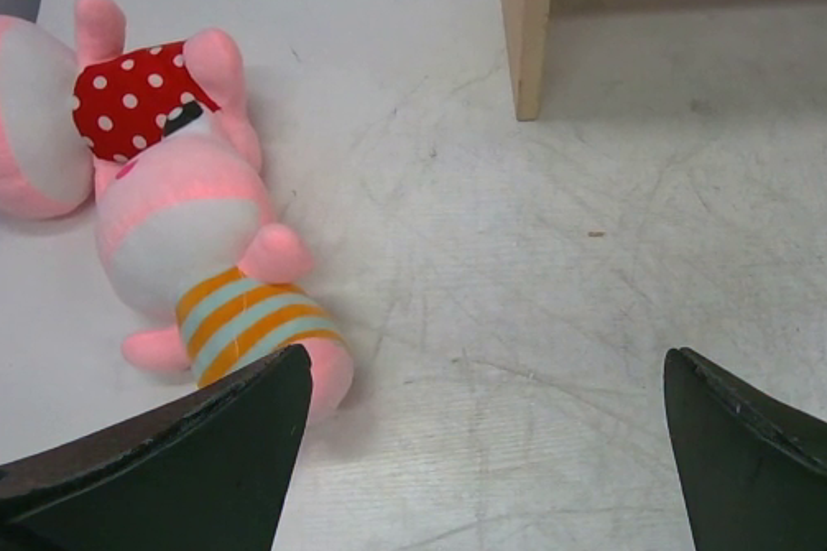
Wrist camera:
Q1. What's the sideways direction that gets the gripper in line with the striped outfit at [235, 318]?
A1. Left.

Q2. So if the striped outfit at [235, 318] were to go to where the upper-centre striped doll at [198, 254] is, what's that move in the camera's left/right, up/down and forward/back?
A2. Left by 0.020 m, up by 0.032 m and forward by 0.003 m.

